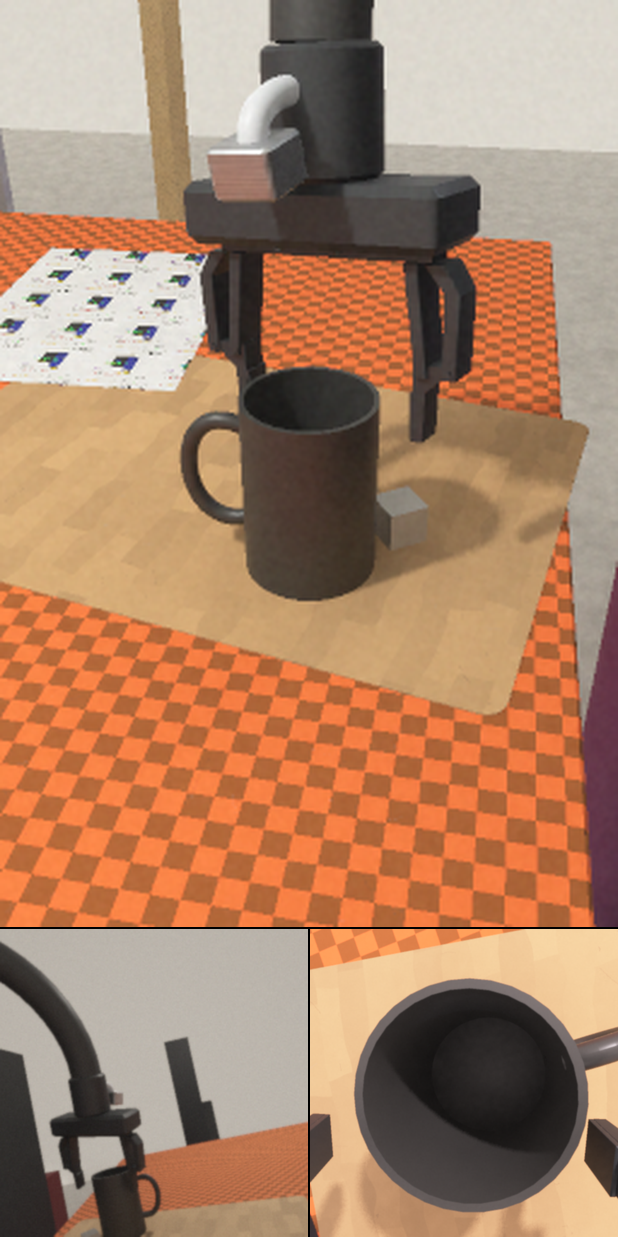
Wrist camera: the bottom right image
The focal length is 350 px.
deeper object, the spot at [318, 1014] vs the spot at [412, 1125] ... the spot at [318, 1014]
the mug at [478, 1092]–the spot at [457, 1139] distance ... 3.9 cm
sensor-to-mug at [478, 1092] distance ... 21.3 cm
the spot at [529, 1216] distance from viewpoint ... 22.1 cm
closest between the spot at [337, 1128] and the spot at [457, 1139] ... the spot at [457, 1139]
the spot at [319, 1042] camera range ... 22.8 cm
